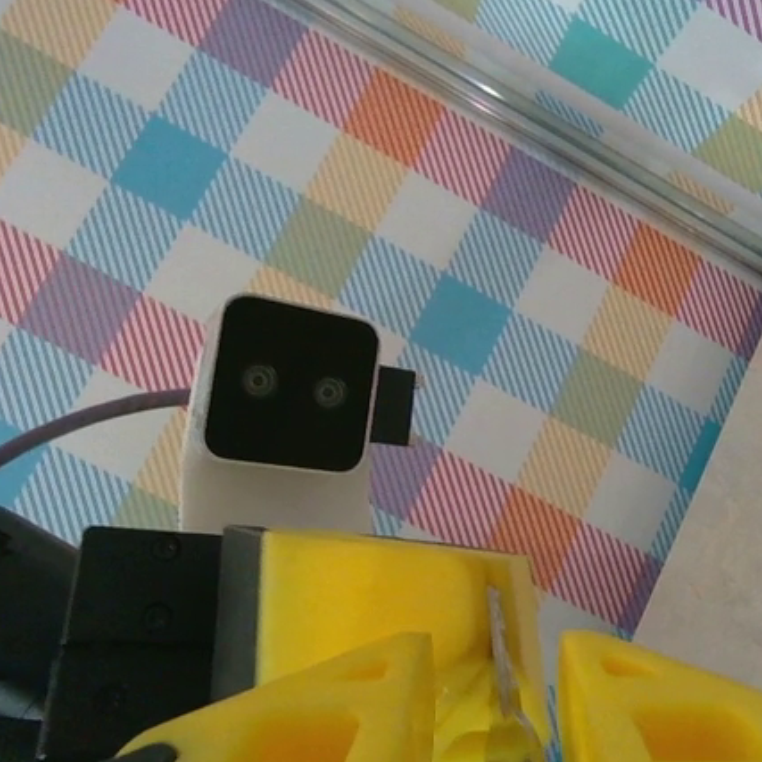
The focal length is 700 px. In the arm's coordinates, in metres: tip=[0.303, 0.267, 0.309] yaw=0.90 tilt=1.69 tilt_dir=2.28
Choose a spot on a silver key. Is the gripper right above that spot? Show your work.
Silver key: at (505, 686)
Going straight down, the gripper lands at: (493, 666)
Error right in the picture ≈ -0.003 m
Error up in the picture ≈ 0.003 m
Picture right, in the arm's axes = (cos(yaw), sin(yaw)) = (cos(0.90), sin(0.90)) = (0.622, 0.783)
Picture up, in the arm's axes = (-sin(yaw), cos(yaw)) = (-0.783, 0.622)
Move = error right · picture right + error up · picture up = -0.003 · (0.622, 0.783) + 0.003 · (-0.783, 0.622) = (-0.004, 0.000) m
New position = tip + move = (0.303, 0.267) + (-0.004, 0.000) = (0.299, 0.267) m
Length of the move = √((-0.004)² + 0.000²) = 0.004 m
Lined up (within 0.02 m)? 0.004 < 0.02, so yes
